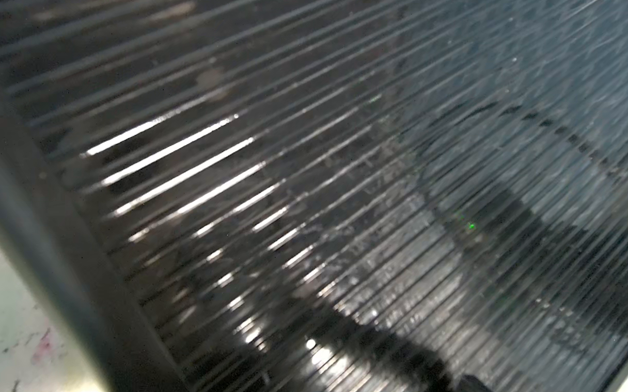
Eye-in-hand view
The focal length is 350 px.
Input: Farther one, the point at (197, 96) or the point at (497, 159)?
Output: That would be the point at (497, 159).
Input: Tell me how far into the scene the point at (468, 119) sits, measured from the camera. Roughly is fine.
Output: Its depth is about 0.11 meters.
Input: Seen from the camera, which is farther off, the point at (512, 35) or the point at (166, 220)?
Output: Farther: the point at (512, 35)
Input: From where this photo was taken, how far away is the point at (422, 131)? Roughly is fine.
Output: I'd estimate 0.11 meters.
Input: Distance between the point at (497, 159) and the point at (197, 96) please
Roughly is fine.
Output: It comes to 0.10 meters.
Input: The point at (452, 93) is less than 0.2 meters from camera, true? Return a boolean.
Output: True
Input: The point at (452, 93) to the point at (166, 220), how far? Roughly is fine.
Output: Around 0.09 meters.
